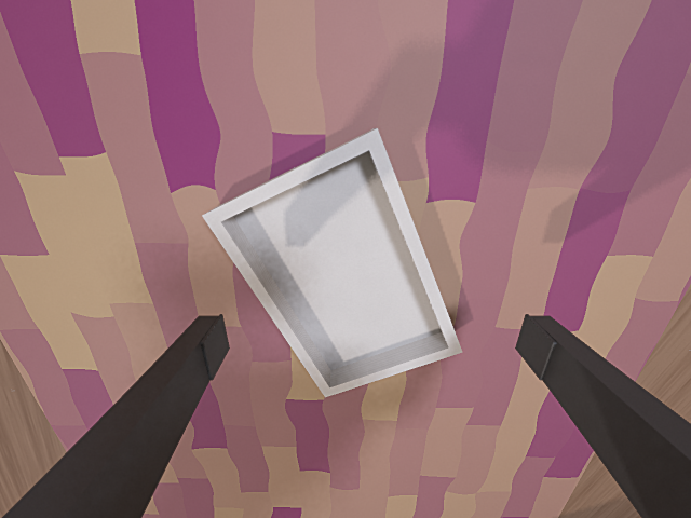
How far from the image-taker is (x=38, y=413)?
0.19 meters

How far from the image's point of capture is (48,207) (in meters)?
0.13

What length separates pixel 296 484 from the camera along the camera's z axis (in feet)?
0.70

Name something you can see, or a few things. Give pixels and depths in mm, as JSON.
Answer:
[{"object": "tray", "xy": [340, 267], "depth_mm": 138}]

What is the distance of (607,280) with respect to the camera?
0.469 ft

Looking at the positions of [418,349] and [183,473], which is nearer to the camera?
[418,349]

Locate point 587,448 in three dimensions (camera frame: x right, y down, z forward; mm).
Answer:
(162, 127, 194)

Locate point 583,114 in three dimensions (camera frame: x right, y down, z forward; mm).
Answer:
(93, -56, 113)

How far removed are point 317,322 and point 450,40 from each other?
5.17 inches

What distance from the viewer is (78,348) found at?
16.3 cm

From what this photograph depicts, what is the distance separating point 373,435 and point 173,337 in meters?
0.14

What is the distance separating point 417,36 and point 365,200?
0.06m

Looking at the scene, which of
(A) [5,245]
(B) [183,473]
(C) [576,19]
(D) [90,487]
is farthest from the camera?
(B) [183,473]

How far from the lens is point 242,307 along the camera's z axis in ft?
0.50

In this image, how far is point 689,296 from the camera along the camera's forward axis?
0.481 feet

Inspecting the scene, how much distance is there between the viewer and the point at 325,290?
0.14 m

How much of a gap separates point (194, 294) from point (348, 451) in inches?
5.77

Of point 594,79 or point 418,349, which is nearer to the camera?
point 594,79
